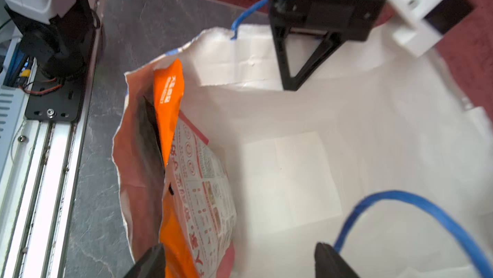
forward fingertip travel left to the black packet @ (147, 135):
11.3 centimetres
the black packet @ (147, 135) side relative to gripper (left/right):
Left
